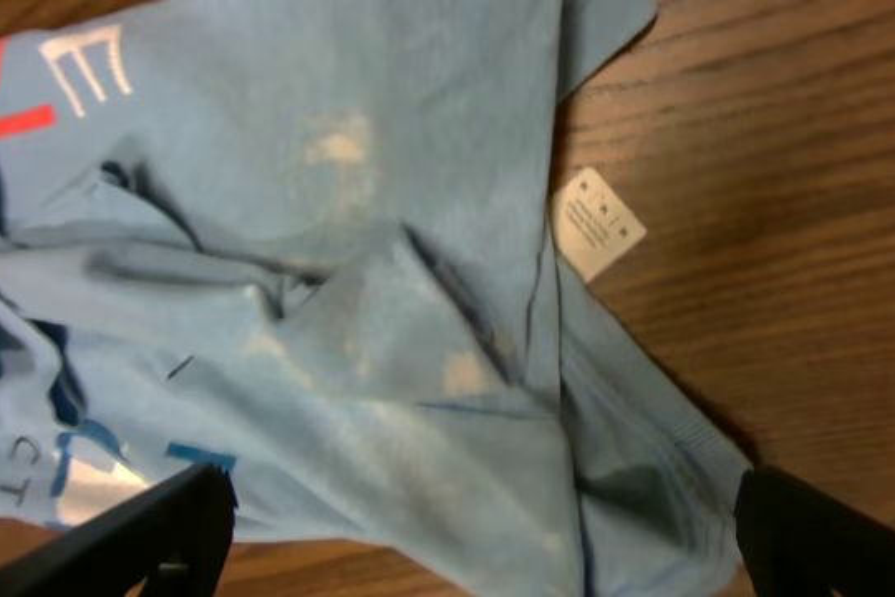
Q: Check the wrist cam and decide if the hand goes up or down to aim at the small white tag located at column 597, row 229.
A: up
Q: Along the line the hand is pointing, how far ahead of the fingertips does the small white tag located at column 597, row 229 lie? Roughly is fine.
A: 3 inches
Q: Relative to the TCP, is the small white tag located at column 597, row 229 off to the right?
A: yes
